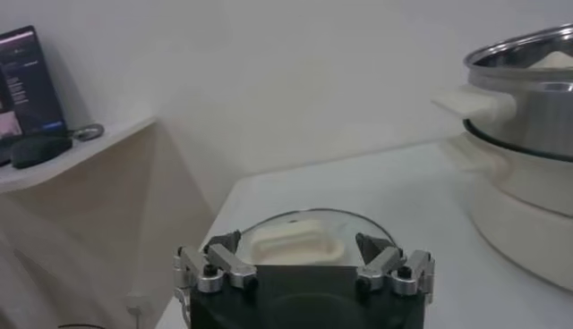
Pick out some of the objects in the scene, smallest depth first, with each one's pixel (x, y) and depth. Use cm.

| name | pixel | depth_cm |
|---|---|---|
| white electric steamer pot | [515, 108] | 25.8 |
| glass pot lid | [318, 236] | 38.1 |
| black computer mouse | [34, 150] | 49.9 |

